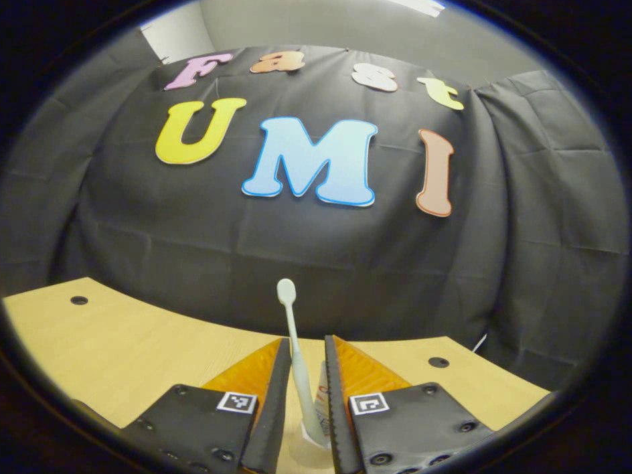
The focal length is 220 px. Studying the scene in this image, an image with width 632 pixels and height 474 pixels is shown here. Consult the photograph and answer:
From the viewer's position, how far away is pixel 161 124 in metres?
0.653

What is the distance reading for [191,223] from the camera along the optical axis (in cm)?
62.3

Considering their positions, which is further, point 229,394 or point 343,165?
point 343,165

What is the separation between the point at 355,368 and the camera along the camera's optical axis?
9.2 cm

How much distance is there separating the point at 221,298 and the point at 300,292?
0.252 m

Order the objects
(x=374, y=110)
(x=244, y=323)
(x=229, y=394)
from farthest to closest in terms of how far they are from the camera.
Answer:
(x=374, y=110)
(x=244, y=323)
(x=229, y=394)

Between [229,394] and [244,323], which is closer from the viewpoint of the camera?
[229,394]

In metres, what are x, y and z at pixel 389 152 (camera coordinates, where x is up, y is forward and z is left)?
(0.343, 0.678, -0.261)

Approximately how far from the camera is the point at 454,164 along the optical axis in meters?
0.686

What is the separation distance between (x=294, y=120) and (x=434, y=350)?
3.119 feet

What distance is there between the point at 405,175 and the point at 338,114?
360mm

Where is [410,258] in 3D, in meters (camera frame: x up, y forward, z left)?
(-0.077, 0.658, -0.311)

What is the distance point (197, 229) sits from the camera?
0.624m

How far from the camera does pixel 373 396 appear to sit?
6.0cm

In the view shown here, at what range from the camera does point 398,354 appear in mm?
414

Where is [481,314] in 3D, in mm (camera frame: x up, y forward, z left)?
(-367, 651, -710)

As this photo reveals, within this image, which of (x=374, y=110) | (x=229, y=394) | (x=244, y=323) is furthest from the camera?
(x=374, y=110)

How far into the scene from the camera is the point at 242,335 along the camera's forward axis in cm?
44.0

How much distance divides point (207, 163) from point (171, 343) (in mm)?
652

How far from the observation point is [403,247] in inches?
25.92

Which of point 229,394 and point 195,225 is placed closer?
point 229,394

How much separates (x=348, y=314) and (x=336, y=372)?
59.6cm

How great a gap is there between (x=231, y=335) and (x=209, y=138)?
76.0cm
